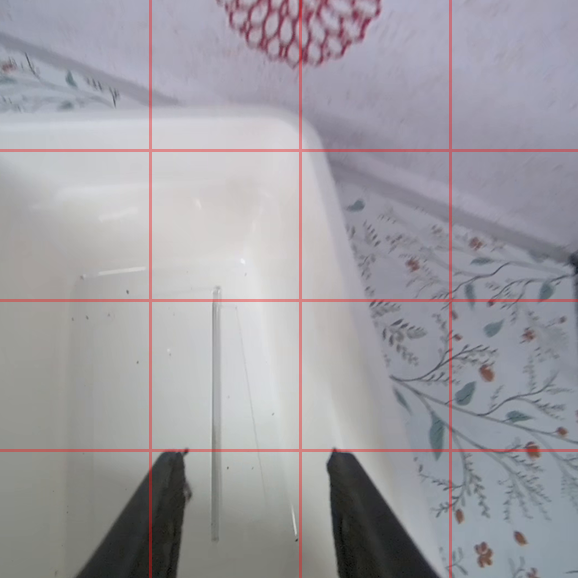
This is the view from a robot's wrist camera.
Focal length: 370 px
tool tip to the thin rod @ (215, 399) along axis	187 millimeters
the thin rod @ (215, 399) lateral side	left
